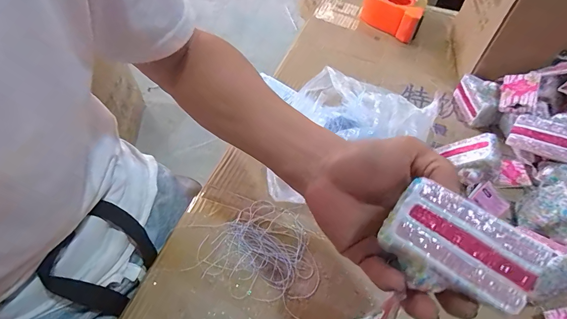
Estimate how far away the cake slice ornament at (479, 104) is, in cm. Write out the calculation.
Edges: (474, 75), (474, 128)
Real size ≈ 9.1 cm
Apparent size = 128 − 75 = 53 px
Focal length ≈ 340 px
Distance = focal length × real size / apparent size = 340 × 9.1 / 53 = 58.4 cm
